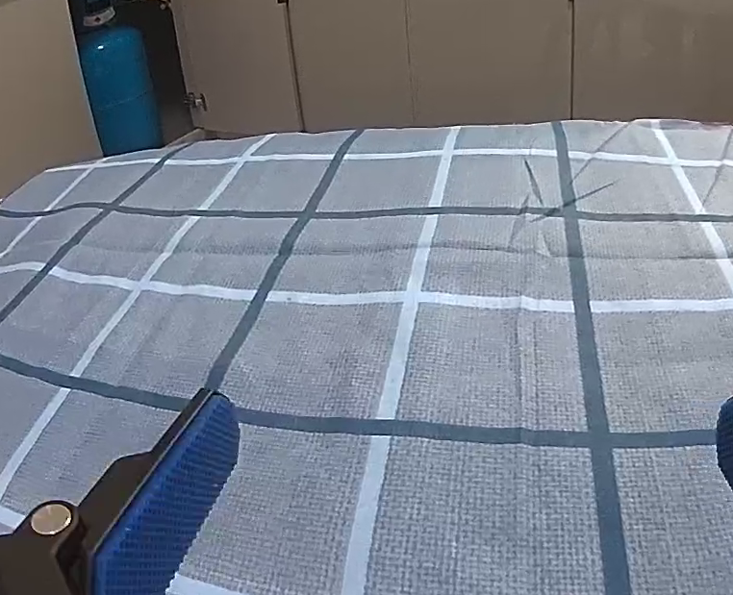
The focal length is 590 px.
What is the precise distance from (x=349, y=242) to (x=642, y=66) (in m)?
1.04

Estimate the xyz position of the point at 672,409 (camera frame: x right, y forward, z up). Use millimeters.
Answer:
(152, 269, -61)

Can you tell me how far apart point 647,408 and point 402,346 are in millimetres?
139

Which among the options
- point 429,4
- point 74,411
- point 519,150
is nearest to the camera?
point 74,411

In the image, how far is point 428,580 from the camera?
221 mm

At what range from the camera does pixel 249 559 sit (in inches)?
9.46

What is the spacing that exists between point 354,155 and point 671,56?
36.57 inches

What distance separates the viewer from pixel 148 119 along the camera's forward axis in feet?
6.17

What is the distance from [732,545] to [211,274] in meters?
0.37

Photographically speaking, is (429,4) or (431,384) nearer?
(431,384)

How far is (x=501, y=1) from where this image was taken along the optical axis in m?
1.23

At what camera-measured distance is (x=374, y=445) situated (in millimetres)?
284

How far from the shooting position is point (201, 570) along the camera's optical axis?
0.778ft

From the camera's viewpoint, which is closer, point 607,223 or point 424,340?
point 424,340

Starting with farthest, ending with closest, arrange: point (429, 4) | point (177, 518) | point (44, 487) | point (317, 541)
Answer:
point (429, 4) > point (44, 487) > point (317, 541) > point (177, 518)

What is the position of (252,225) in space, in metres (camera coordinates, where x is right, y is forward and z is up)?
(-0.095, 0.483, 0.058)

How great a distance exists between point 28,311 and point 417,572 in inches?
13.99

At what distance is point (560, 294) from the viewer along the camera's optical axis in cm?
35.7

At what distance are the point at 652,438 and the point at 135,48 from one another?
76.74 inches

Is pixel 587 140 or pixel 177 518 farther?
pixel 587 140

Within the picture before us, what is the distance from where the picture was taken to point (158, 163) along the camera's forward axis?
61.7cm

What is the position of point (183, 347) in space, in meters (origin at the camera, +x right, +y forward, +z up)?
(-0.118, 0.369, -0.033)

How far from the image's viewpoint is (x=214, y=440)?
109mm
